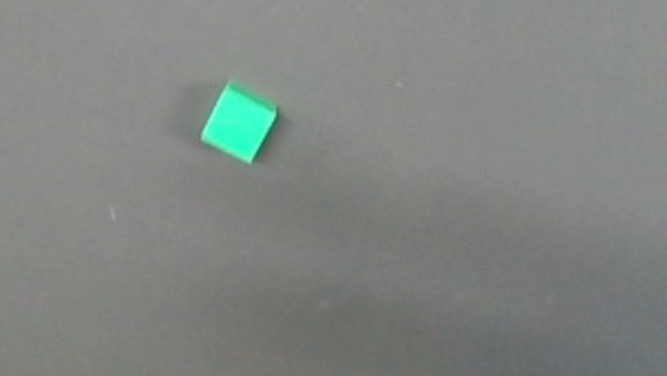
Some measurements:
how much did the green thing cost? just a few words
can't tell from a photo
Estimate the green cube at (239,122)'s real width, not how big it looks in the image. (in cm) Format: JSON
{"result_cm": 3.9}
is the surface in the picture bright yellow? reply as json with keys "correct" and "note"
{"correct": false, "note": "the surface is grey, not bright yellow"}
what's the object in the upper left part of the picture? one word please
cube
